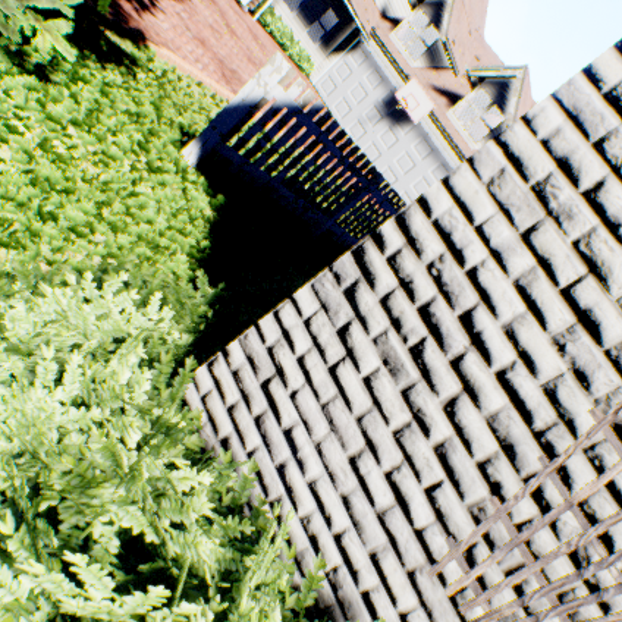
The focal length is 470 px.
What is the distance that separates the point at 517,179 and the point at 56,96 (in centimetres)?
428

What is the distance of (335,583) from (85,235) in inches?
108

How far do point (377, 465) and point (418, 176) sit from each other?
20.5m

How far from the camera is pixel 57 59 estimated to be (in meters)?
4.80

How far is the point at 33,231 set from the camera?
3246 mm

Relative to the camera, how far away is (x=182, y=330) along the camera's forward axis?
2778 mm

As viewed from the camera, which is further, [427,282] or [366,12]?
[366,12]

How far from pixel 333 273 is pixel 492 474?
107cm

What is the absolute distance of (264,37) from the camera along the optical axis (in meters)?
19.8

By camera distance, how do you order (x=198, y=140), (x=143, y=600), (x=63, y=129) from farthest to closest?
(x=198, y=140), (x=63, y=129), (x=143, y=600)

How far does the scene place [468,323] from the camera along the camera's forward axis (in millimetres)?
1809

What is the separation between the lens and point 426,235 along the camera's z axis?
1953 mm

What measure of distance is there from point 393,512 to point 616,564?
78 centimetres

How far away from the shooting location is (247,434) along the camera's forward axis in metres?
2.22

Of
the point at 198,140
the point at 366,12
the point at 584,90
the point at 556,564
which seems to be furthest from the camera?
the point at 366,12

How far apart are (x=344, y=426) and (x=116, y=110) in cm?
422

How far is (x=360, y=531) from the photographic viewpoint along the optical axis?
187 centimetres

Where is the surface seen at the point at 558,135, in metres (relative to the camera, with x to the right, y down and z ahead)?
(0.90, -0.62, 1.77)

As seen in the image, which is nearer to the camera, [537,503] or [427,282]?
[537,503]

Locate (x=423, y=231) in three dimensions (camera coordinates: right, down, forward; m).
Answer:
(0.46, -0.31, 1.96)

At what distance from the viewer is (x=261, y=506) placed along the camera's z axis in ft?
6.79

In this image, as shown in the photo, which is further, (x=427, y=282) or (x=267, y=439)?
(x=267, y=439)

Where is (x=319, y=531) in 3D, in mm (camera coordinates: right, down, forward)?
(37, 980, 1961)
